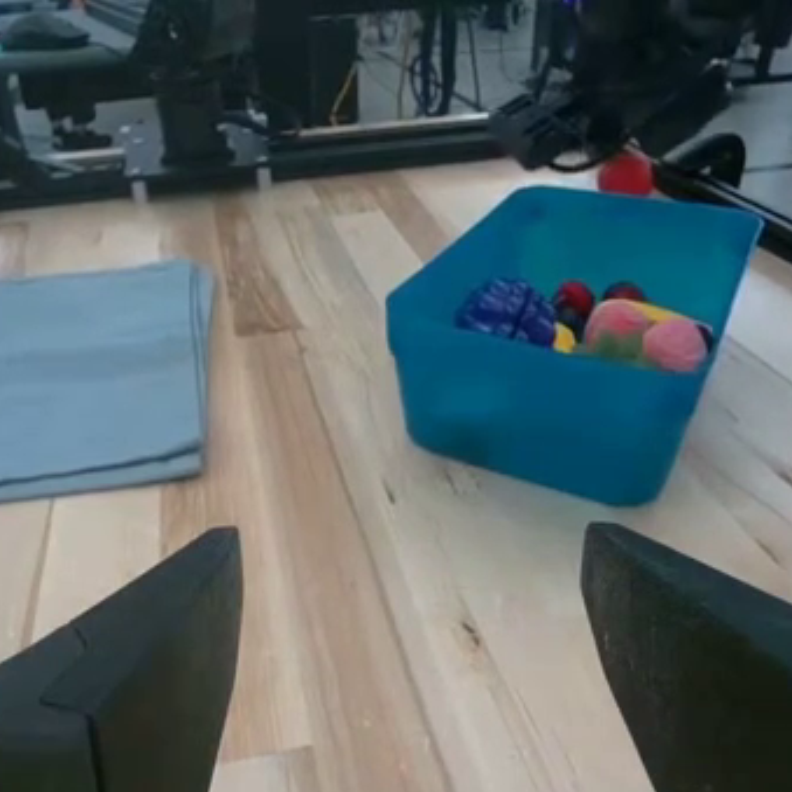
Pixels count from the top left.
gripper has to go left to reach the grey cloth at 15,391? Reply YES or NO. YES
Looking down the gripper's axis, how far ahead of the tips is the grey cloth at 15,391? 10.8 in
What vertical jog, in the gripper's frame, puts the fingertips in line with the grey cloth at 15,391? down by 2.6 in
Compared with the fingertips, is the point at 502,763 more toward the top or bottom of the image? bottom
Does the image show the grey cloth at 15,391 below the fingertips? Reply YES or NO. NO
